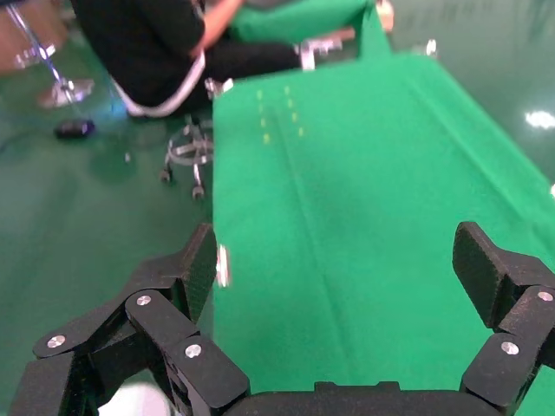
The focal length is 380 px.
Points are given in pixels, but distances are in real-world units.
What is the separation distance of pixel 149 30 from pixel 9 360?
3.919ft

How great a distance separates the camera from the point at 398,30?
2.43 m

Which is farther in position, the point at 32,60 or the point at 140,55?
the point at 32,60

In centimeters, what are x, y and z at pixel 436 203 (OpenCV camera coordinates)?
(24.9, -0.8, 57.0)

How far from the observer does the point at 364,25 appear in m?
1.47

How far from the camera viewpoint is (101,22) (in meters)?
1.15

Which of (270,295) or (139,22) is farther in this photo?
(139,22)

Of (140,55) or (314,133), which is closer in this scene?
(314,133)

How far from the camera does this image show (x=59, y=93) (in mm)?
2697

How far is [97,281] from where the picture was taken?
4.939 ft

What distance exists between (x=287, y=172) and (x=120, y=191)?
1362 mm

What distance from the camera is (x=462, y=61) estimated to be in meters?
2.00

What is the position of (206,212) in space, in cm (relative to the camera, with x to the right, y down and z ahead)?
(-28.9, 2.0, 160.4)

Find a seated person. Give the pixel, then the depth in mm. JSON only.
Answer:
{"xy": [159, 53], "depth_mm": 1220}

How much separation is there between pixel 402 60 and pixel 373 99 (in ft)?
0.55

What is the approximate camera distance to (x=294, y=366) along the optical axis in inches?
17.81

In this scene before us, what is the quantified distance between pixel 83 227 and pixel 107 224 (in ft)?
0.36

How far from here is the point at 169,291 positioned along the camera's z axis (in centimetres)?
11.0
